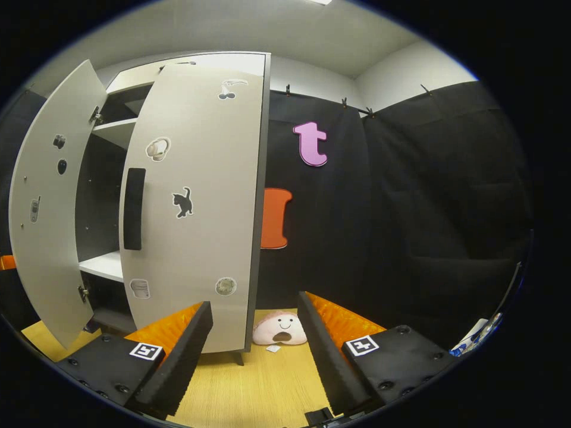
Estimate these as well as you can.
Query: The surface at (138, 303) is how far from the pink plush toy at (279, 328)?
Result: 48.4 centimeters
Query: how far is the surface at (353, 118) from the surface at (203, 129) in real life
Result: 108.0 centimeters
Query: camera distance: the pink plush toy at (279, 328) less than the surface at (203, 129)?
Result: no
Query: Find the depth of the surface at (303, 166).
Result: 96.2 centimeters
Query: Depth of the surface at (121, 134) from the viewer?
Result: 37.8 centimeters
Query: distance from the surface at (334, 132) to the surface at (352, 101)?
Result: 50.9 centimeters
Query: Who's closer to the camera, the surface at (353, 118) or the surface at (138, 303)?
Result: the surface at (138, 303)
Query: How far is the surface at (303, 166) to the surface at (121, 134)?
Result: 83.3 centimeters
